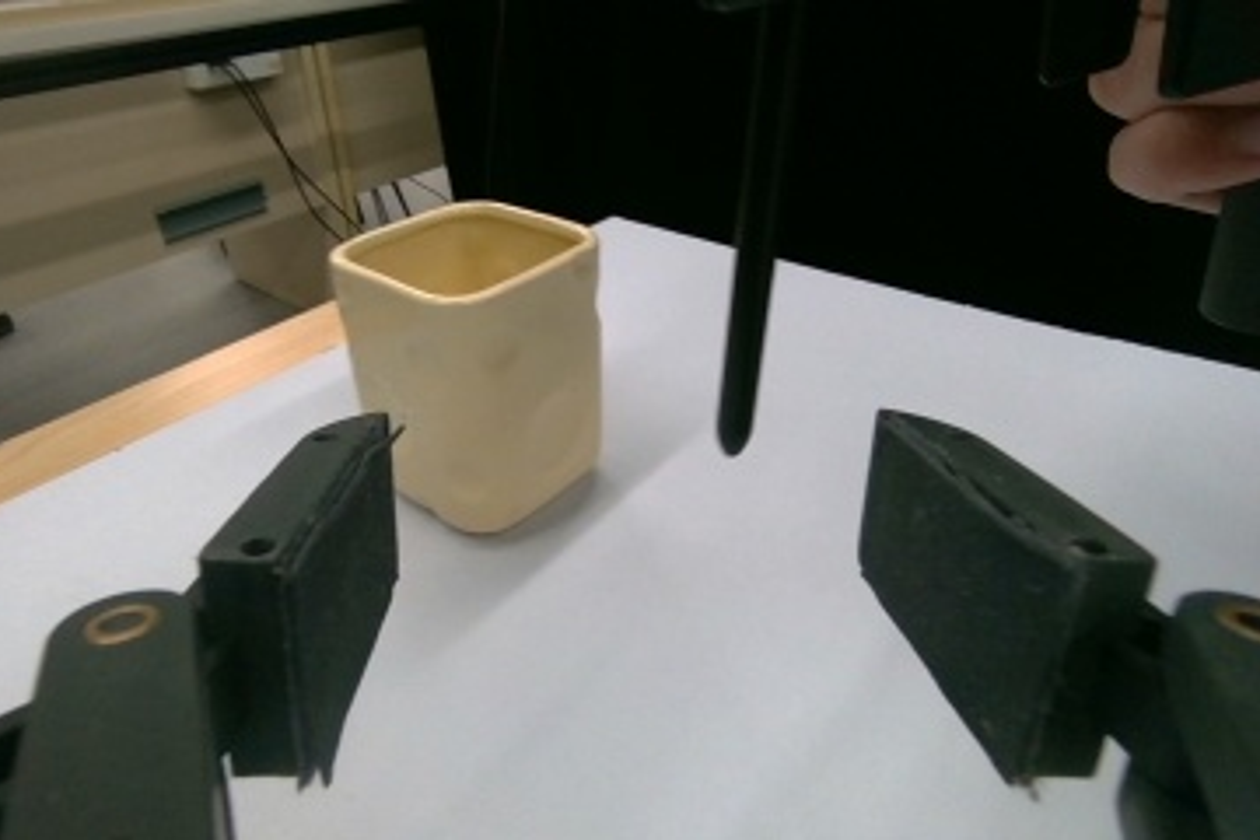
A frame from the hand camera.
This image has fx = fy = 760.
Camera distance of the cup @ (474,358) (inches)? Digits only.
10.1

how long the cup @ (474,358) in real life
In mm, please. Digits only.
134

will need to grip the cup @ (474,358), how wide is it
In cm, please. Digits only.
9.6

